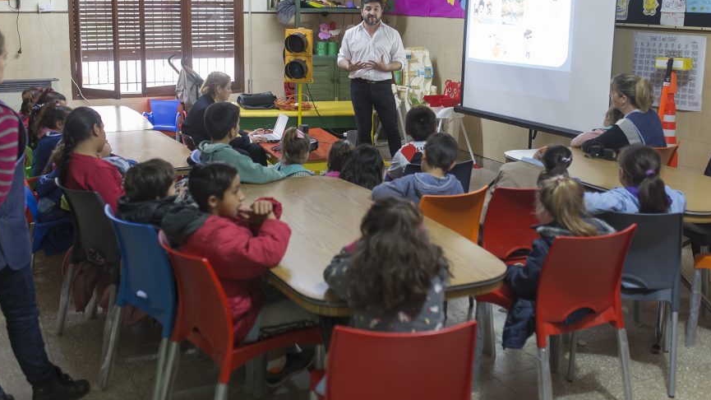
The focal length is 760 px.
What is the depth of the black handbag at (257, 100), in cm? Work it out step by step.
Edges: (237, 100), (277, 99)
True size: about 40.2 cm
Size in pixels = sqrt((277 - 237)^2 + (100 - 99)^2) = 40 px
Distance from the camera = focal length * true size / size in pixels = 760 * 40.2 / 40 = 763.8 cm
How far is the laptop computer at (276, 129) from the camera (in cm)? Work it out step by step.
Edges: (287, 115), (267, 141)
True size: about 23.0 cm
Size in pixels = sqrt((287 - 267)^2 + (141 - 115)^2) = 33 px
Distance from the camera = focal length * true size / size in pixels = 760 * 23.0 / 33 = 529.7 cm
